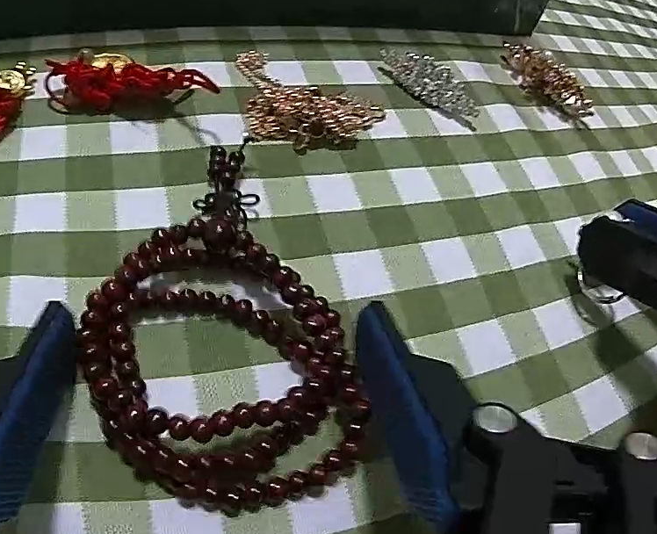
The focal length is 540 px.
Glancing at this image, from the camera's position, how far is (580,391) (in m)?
0.144

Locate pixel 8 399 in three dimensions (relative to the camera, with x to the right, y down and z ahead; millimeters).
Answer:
(-52, 24, 78)

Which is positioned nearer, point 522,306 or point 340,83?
point 522,306

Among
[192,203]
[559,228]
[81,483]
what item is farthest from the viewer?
[559,228]

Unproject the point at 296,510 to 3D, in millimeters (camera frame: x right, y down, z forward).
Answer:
(-5, 53, 110)

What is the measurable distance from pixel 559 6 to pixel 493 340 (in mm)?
253

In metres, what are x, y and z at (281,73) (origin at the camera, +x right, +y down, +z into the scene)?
(-0.016, -0.070, 0.188)

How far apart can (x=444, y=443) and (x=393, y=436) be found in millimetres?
17

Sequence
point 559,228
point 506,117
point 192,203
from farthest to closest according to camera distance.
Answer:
1. point 506,117
2. point 559,228
3. point 192,203

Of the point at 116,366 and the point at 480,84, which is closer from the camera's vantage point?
the point at 116,366

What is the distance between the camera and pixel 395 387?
10.0cm

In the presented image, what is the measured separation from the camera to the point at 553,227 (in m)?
0.178

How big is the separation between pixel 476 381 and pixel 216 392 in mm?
67

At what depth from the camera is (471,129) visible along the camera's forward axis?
0.195 metres

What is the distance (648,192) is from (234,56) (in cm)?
18.4

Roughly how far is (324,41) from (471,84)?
0.064 meters

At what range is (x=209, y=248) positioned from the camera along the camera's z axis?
134 millimetres

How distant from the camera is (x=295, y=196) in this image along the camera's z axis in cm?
15.8

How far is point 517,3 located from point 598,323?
161mm

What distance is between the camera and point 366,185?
16.6 cm

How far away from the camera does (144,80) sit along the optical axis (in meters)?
0.153

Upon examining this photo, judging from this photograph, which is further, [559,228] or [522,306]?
[559,228]

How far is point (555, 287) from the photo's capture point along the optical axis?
0.163 metres
